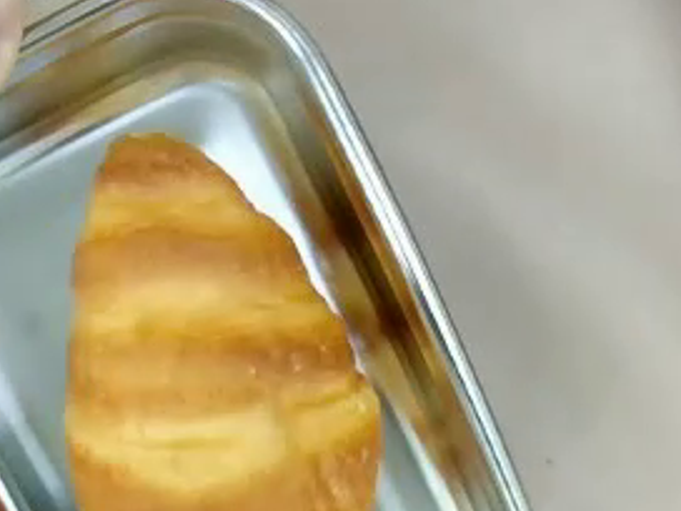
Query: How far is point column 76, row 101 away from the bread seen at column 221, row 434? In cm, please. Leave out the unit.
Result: 8.4
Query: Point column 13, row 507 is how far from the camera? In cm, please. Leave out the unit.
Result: 21.3
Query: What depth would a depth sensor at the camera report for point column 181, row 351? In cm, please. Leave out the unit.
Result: 17.6
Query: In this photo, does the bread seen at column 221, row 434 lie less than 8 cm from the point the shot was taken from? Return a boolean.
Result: False
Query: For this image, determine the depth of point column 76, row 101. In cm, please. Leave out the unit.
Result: 20.1
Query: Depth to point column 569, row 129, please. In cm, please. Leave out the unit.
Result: 22.0
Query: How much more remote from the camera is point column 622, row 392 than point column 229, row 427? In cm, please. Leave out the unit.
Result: 5.3
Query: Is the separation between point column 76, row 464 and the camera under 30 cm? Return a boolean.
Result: True
